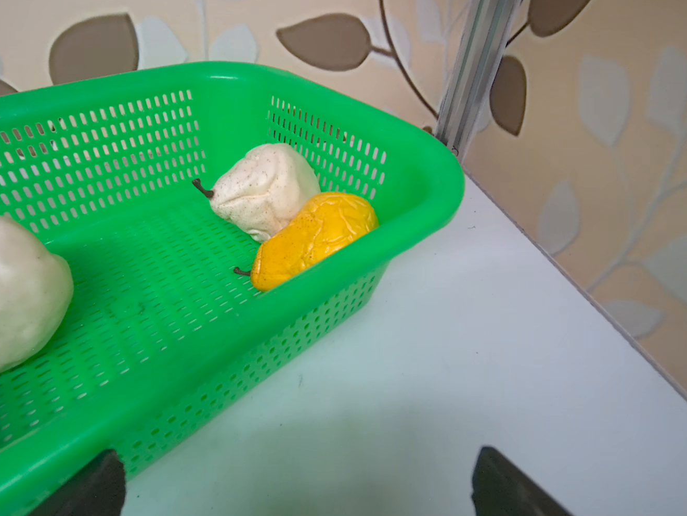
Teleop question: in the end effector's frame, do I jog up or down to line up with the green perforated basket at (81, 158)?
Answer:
up
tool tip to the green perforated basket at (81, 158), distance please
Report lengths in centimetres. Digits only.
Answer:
27.4
